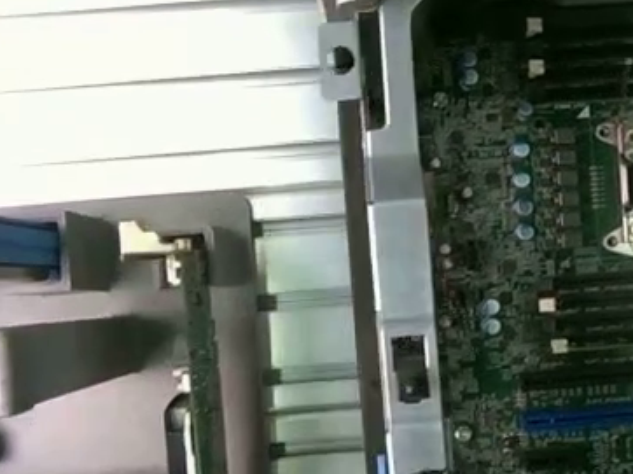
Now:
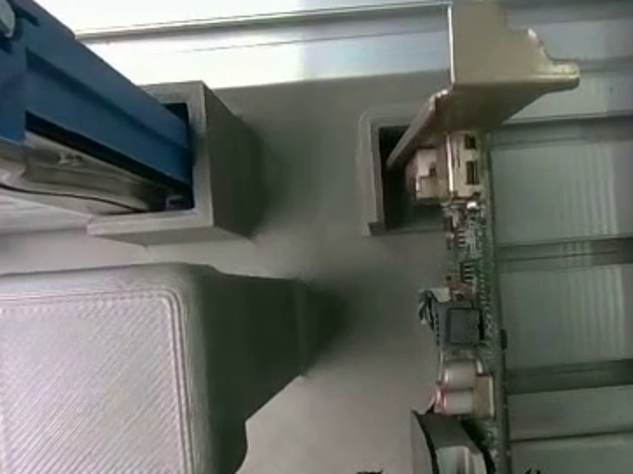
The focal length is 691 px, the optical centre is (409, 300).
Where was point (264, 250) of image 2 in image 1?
[114, 298]
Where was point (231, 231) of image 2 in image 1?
[89, 289]
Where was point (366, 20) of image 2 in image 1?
[179, 158]
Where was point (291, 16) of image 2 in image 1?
[133, 156]
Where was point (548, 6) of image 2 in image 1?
[289, 150]
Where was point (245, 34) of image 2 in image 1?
[107, 165]
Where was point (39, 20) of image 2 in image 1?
out of view
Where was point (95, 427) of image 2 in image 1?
out of view
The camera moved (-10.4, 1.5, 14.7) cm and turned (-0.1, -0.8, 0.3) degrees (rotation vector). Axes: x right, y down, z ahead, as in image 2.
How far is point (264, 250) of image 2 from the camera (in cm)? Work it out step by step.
In image 1: (114, 298)
Lens distortion: small
Without the rotation = (114, 298) rotated by (0.1, 0.8, -0.3) degrees = (125, 298)
Parallax in x = 125 - 264 = -139 px
Pixels from centre = 125 - 409 = -284 px
Depth = (focal length * move right - pixels from centre * move ahead) / parallax = (691 * (-10.4) - (-284) * 14.7) / (-139) = (-7186.4 - (-4174.8)) / (-139) = -3011.6 / (-139) = 21.7 cm
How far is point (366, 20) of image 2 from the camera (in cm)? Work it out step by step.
In image 1: (179, 158)
Lens distortion: small
Without the rotation = (179, 158) rotated by (0.1, 0.8, -0.3) degrees = (189, 159)
Parallax in x = 189 - 366 = -177 px
Pixels from centre = 189 - 409 = -220 px
Depth = (focal length * move right - pixels from centre * move ahead) / parallax = (691 * (-10.4) - (-220) * 14.7) / (-177) = (-7186.4 - (-3234)) / (-177) = -3952.4 / (-177) = 22.3 cm
